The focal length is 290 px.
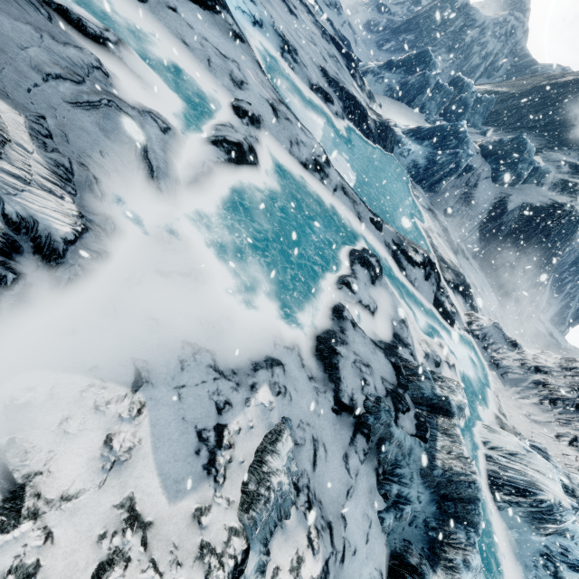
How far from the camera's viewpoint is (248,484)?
3080mm

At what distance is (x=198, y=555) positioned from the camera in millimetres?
2408

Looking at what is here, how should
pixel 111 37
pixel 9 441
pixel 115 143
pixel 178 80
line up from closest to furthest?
pixel 9 441 < pixel 115 143 < pixel 111 37 < pixel 178 80

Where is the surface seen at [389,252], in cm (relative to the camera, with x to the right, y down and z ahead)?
(391, -143, 1132)

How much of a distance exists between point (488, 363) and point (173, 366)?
16514 millimetres

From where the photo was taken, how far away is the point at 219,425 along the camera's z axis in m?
3.18

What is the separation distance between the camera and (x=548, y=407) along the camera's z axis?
13898mm

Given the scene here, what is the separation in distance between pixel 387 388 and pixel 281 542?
3.41 metres

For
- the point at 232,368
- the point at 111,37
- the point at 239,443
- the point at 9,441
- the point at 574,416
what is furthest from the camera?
the point at 574,416

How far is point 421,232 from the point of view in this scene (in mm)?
19000

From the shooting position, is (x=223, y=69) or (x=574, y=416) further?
(x=574, y=416)

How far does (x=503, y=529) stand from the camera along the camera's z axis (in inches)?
294

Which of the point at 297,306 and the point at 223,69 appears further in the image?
the point at 223,69

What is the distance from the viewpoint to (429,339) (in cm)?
1015

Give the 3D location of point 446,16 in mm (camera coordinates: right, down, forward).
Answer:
(35446, -61596, 65375)

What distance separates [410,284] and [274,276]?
7.61 meters

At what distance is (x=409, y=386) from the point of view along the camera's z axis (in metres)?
6.12

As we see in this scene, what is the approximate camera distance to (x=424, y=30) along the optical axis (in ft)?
219

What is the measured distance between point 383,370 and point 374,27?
93.0 metres

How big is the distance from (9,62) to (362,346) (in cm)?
664

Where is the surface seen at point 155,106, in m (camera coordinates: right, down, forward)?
(-2.50, -3.41, 5.39)

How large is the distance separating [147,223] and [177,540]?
366 centimetres

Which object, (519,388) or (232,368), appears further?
(519,388)
